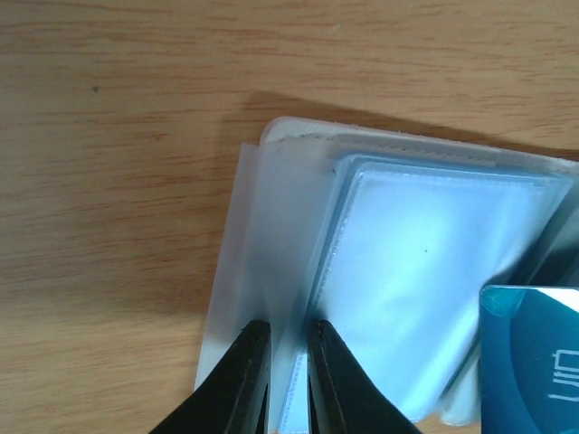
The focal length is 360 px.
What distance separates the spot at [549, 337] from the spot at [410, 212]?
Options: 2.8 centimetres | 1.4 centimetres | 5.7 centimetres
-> 5.7 centimetres
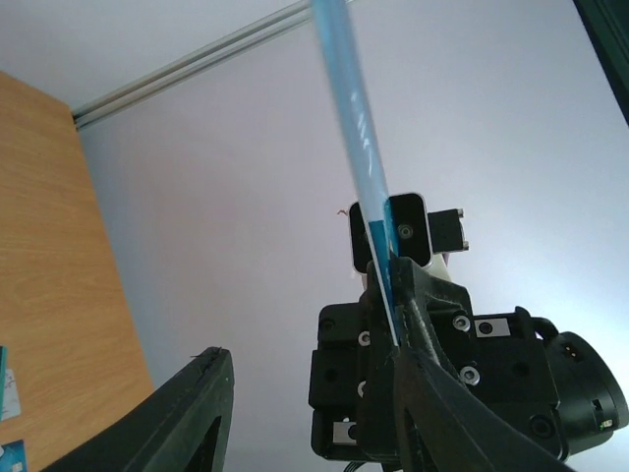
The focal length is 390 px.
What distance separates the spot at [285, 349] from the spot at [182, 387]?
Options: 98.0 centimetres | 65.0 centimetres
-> 65.0 centimetres
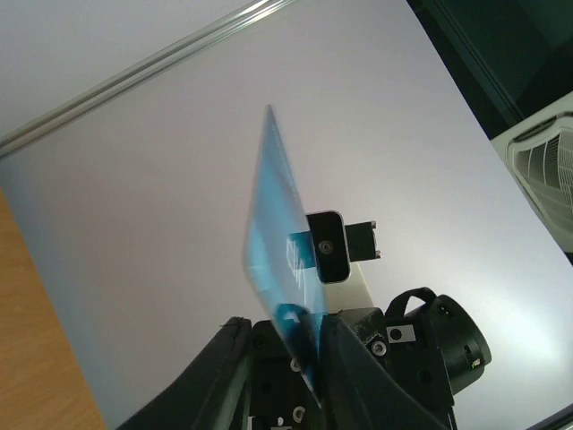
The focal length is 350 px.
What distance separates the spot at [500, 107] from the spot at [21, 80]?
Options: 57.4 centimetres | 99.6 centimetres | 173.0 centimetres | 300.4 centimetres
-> 300.4 centimetres
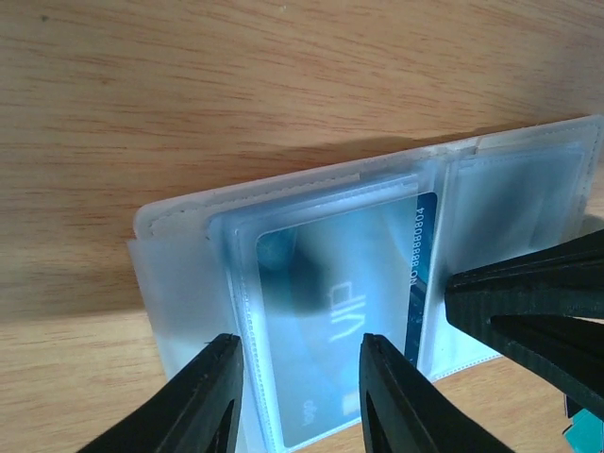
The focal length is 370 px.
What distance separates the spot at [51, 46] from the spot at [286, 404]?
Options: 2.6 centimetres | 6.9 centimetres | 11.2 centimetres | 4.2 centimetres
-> 11.2 centimetres
